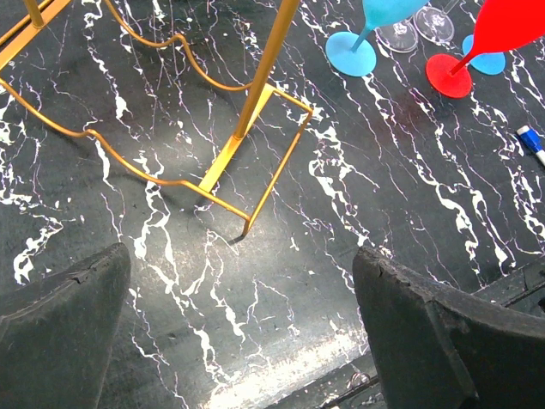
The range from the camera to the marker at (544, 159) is five hundred forty-three millimetres.
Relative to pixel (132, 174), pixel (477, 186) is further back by one hundred twenty-three millimetres.
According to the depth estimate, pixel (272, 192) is four hundred nineteen millimetres from the camera.
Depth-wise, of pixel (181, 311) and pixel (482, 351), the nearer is pixel (482, 351).
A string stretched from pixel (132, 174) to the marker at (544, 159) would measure five hundred fifty-three millimetres.
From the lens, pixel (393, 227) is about four hundred forty-seven millimetres away.
